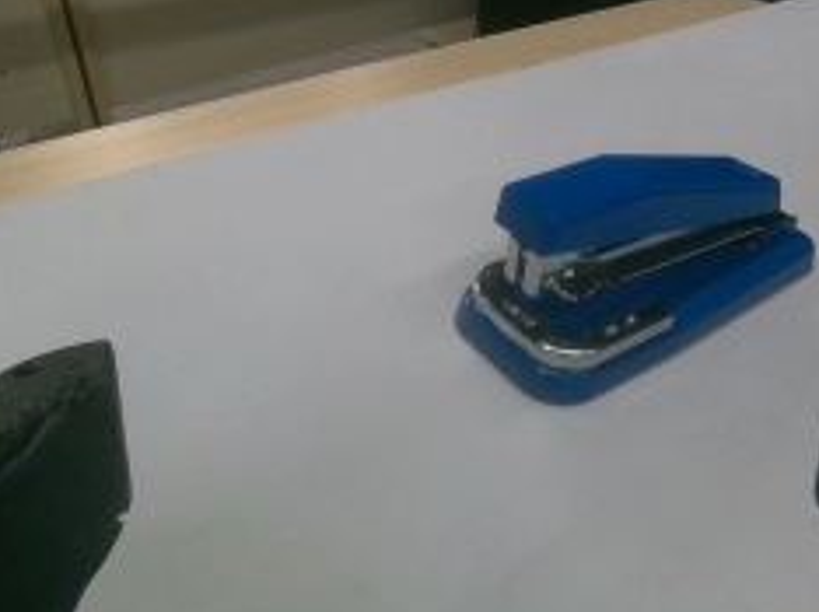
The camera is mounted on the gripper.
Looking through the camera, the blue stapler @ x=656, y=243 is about 0.246 metres away.
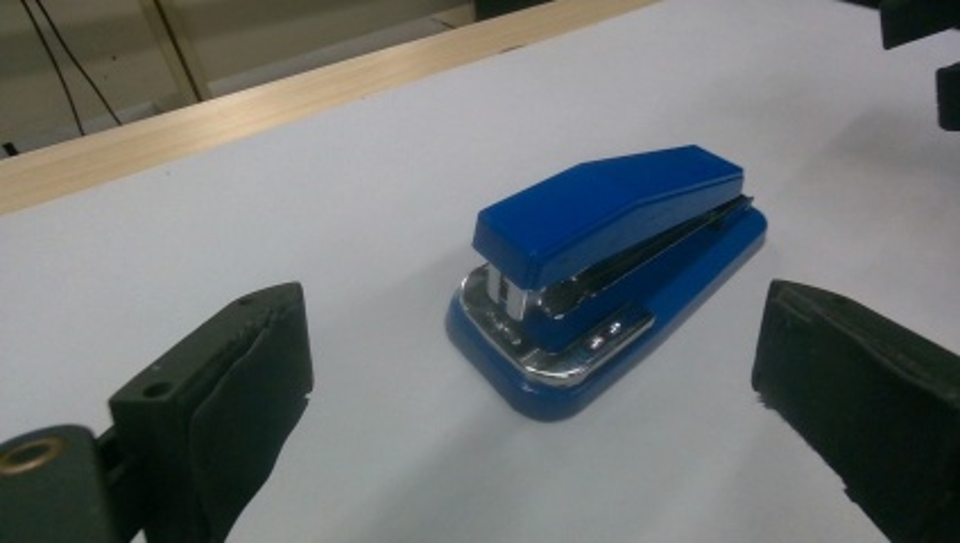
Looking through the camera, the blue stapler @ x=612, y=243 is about 0.140 metres away.
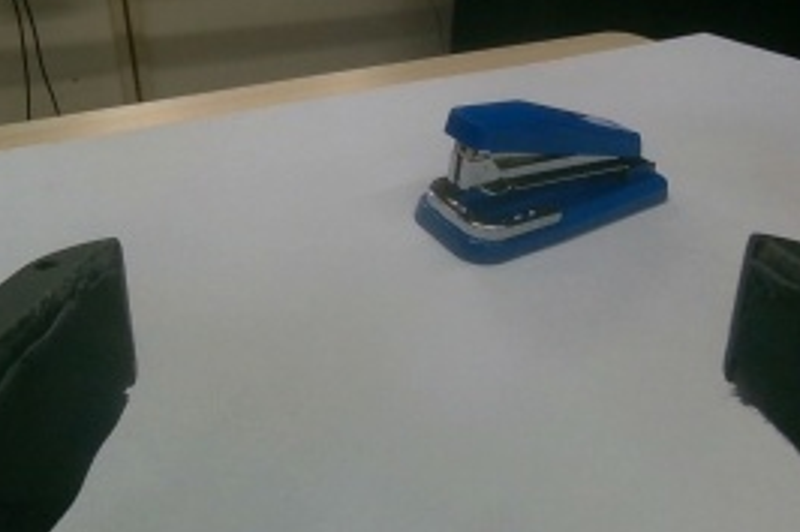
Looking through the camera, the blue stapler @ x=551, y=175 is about 0.311 metres away.
